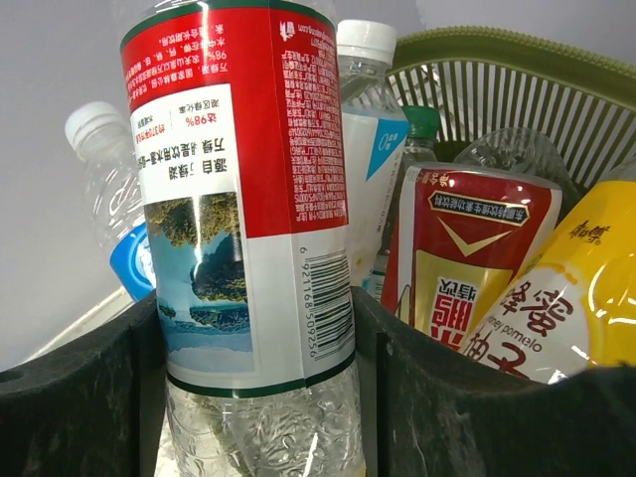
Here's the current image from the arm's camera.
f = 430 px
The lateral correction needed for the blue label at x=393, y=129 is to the right.
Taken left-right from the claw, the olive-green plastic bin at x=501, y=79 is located 126mm right.
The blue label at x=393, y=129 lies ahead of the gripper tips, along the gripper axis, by 87mm.
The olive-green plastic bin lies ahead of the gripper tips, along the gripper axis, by 129mm.
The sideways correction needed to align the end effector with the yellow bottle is 105mm right.
